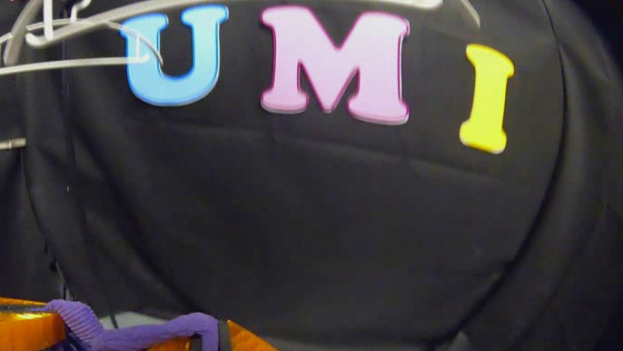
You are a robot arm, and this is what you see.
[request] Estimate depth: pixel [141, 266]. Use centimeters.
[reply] About 89.0 cm
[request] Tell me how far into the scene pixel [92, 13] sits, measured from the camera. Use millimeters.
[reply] About 558 mm
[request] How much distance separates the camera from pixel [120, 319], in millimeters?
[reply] About 922 mm
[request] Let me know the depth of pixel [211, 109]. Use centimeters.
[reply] About 68.4 cm
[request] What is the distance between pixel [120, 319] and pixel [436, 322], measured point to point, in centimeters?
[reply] About 128.2 cm
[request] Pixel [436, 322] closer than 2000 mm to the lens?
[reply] Yes
